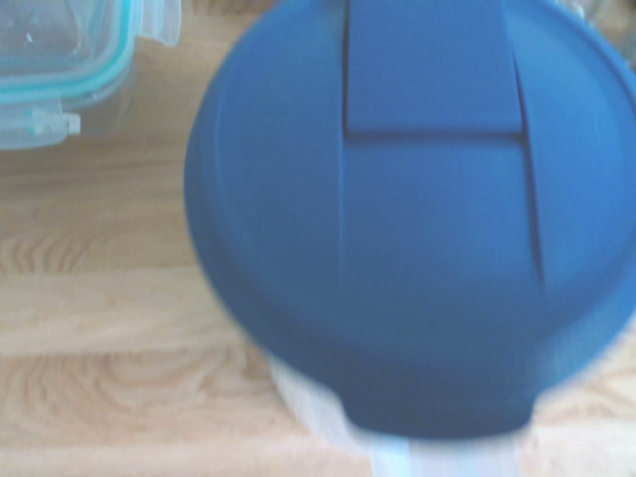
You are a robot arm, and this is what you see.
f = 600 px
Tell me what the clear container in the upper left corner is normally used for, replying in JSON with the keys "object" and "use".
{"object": "clear container with a teal seal and clip-on lid", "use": "storing food and keeping it fresh"}
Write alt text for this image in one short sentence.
Round blue lid seen from above on a wooden surface.
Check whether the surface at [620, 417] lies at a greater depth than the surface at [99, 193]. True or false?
False.
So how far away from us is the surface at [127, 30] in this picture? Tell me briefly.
Estimated at 400 mm.
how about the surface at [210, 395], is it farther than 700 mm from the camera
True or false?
False.
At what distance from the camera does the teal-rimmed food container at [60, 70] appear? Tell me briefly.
Depth: 383 mm.
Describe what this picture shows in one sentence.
A slightly blurry view from above shows a container with a round blue lid on a light wooden surface, with part of a clear, teal-sealed container at the upper left.
